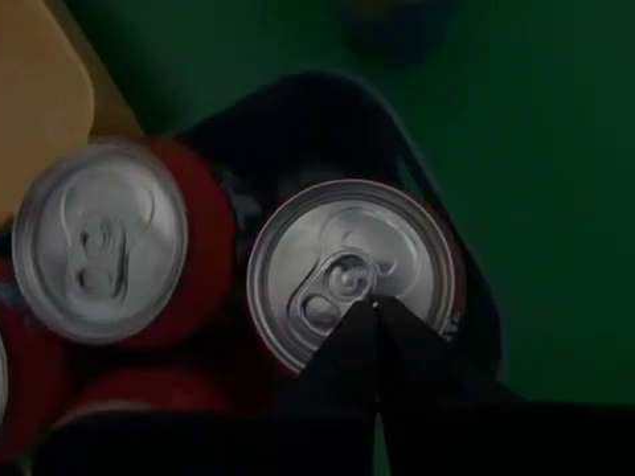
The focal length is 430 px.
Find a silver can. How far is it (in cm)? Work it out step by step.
Pixel: (101, 222)
Edge pixels: (99, 143), (99, 343)
Apparent size = 343 - 143 = 200 px
True size: about 5.0 cm
Distance = focal length * true size / apparent size = 430 * 5.0 / 200 = 10.8 cm
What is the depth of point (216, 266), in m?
0.109
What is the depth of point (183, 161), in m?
0.111
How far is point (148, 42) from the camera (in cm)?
23.5
